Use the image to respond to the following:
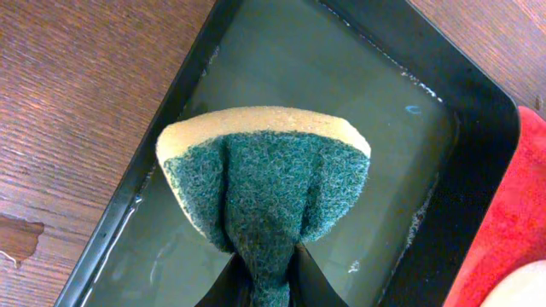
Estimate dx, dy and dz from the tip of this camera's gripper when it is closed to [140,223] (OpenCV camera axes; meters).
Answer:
(-0.067, 0.002, 0.046)

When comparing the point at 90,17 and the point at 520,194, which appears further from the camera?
the point at 520,194

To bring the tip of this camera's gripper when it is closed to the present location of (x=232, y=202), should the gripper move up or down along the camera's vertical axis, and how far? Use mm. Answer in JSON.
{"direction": "up", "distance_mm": 21}

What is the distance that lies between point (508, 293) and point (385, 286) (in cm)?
14.0

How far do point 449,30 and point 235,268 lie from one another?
22.0 cm

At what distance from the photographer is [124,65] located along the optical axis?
13.5 cm

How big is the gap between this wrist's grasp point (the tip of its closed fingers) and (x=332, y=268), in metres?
0.103

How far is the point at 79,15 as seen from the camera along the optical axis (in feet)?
0.418

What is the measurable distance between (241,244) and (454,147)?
7.39 inches

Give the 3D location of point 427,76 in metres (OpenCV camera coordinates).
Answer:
(0.099, -0.050, 0.176)

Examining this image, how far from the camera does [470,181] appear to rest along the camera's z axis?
0.180m

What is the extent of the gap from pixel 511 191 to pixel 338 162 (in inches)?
9.62

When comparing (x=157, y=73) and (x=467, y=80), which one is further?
(x=467, y=80)

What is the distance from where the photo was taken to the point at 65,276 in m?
0.137

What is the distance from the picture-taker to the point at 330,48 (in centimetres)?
16.3

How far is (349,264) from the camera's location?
0.185 metres

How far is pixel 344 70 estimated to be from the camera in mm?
168

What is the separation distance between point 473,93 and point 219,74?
0.154m

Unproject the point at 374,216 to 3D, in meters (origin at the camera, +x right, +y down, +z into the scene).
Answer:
(0.068, 0.042, 0.187)

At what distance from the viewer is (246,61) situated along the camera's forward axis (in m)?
0.149

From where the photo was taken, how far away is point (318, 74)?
0.535ft

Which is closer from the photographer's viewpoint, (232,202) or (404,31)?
(232,202)

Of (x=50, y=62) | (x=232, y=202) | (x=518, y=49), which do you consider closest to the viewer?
(x=232, y=202)

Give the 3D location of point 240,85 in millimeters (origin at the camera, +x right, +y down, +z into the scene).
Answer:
(-18, -37, 149)

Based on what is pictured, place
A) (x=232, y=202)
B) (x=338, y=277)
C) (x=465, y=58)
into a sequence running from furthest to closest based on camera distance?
(x=338, y=277) > (x=465, y=58) > (x=232, y=202)

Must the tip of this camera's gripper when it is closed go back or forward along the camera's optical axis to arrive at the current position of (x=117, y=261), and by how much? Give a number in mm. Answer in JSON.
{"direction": "forward", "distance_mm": 44}

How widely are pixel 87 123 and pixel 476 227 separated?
0.731 ft
